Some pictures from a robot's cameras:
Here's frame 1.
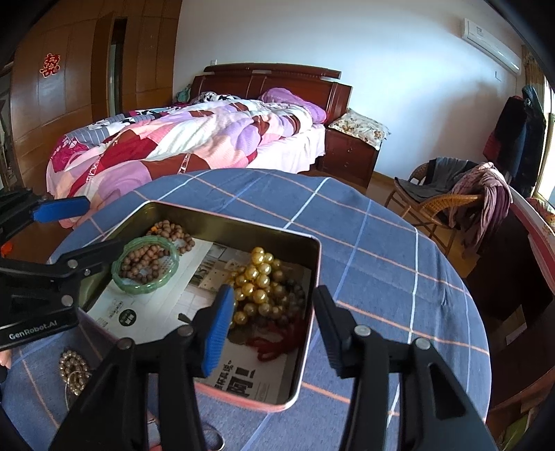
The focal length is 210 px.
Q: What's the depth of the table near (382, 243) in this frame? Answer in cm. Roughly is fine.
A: 26
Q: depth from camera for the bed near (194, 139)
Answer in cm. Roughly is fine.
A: 70
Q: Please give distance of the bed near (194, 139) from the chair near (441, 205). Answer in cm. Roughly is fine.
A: 105
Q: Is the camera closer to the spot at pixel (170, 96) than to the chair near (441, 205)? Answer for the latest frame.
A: No
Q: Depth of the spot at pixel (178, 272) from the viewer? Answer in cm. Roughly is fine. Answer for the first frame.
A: 20
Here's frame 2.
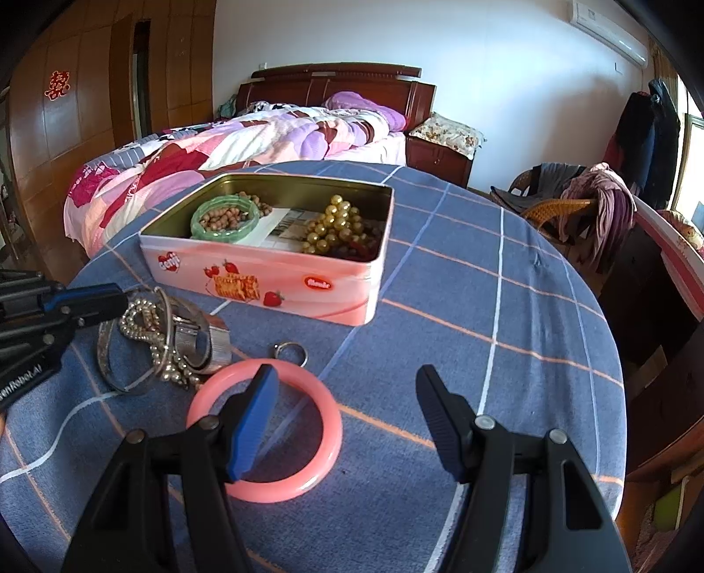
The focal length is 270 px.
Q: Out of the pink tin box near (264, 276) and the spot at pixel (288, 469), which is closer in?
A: spot at pixel (288, 469)
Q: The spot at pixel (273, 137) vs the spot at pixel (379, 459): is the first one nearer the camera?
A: No
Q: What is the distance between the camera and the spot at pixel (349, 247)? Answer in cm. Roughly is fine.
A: 22
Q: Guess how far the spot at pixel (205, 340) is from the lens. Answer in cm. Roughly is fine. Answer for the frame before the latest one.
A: 7
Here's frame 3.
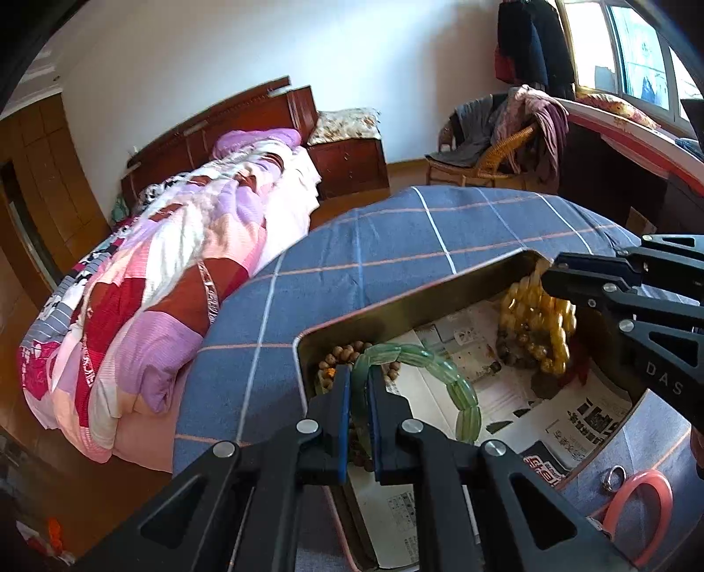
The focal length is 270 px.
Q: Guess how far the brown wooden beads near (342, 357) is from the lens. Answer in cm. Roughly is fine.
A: 18
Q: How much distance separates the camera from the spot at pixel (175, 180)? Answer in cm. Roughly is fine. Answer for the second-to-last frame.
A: 50
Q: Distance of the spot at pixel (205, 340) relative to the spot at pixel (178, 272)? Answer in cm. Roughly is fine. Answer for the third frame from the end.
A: 14
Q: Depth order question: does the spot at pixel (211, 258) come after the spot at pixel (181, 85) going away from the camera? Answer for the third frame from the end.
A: No
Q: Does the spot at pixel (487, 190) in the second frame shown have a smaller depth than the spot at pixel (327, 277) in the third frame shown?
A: No
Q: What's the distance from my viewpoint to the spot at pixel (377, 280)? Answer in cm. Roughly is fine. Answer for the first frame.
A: 21
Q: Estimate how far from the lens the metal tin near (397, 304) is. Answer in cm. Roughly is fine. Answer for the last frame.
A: 18
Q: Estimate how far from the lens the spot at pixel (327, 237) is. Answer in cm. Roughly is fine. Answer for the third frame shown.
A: 31
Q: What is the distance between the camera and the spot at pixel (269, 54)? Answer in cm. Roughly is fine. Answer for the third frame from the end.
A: 179
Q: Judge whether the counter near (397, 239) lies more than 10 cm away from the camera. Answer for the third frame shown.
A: Yes
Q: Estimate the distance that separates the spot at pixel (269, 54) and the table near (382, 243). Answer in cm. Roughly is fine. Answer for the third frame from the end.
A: 261
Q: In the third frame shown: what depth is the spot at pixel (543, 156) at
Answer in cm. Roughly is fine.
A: 72
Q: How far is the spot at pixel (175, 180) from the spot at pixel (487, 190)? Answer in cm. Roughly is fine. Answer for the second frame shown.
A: 233
